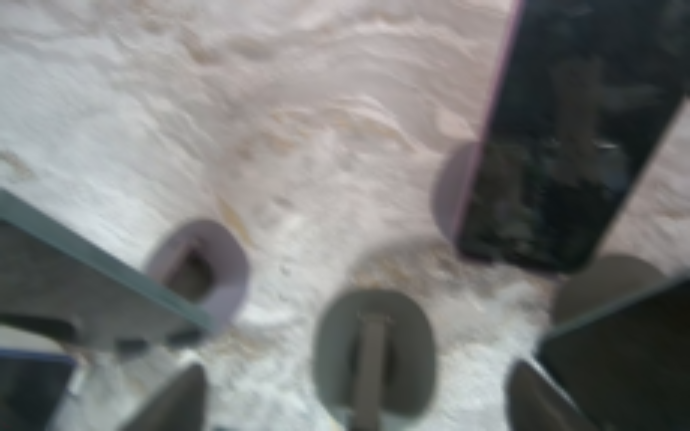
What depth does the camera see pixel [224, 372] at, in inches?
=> 9.9 inches
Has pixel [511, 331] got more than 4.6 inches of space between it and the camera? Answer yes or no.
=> yes
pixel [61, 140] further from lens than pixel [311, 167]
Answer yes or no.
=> yes
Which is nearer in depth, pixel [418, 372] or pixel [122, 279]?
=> pixel [122, 279]
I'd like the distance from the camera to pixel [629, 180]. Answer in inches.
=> 5.8 inches
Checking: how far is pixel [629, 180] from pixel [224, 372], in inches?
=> 10.3 inches
